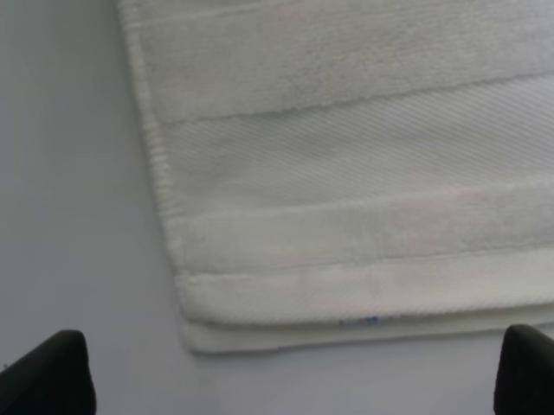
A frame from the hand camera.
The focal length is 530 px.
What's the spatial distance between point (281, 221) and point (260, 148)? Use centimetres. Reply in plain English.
They're about 2.4 cm apart.

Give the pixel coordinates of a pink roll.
This image doesn't seem to have a pink roll in it.

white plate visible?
No.

